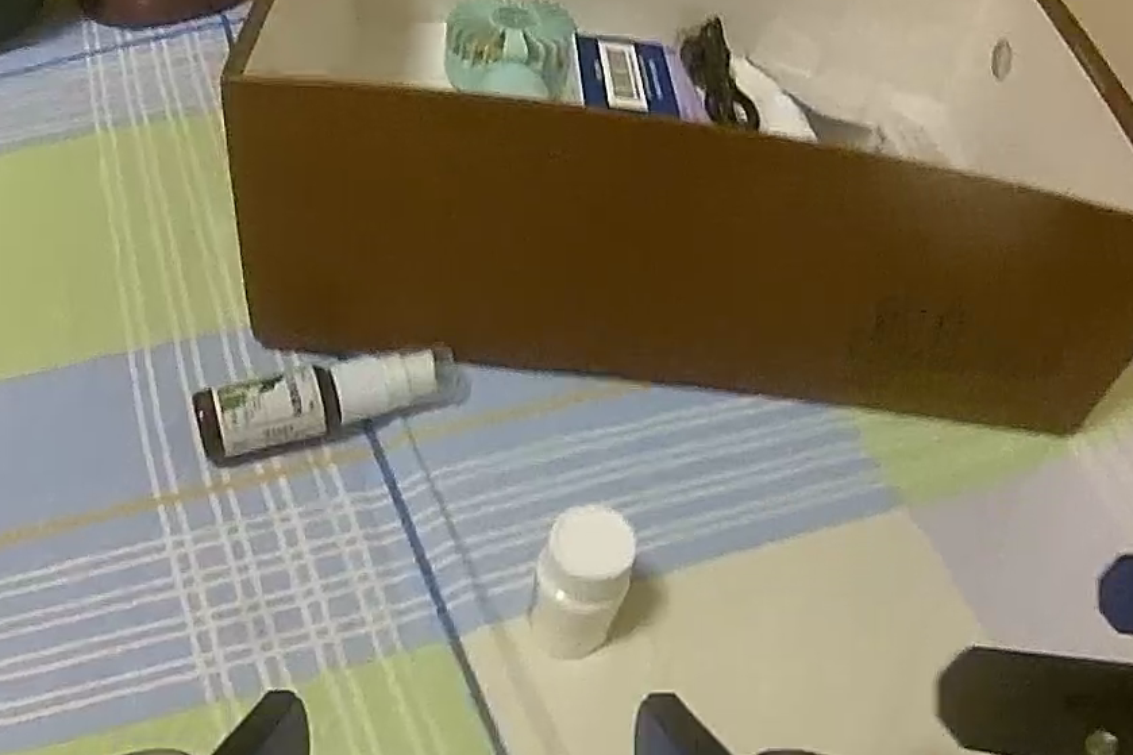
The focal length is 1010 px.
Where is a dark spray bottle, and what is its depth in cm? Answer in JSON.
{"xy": [312, 404], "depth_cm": 32.9}
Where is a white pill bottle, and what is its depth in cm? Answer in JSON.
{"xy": [580, 580], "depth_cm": 27.1}
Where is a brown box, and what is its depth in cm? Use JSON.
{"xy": [674, 246], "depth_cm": 31.0}
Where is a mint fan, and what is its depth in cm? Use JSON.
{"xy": [503, 42], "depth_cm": 43.6}
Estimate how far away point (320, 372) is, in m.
0.333
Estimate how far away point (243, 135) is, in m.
0.285
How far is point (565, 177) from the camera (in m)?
0.291
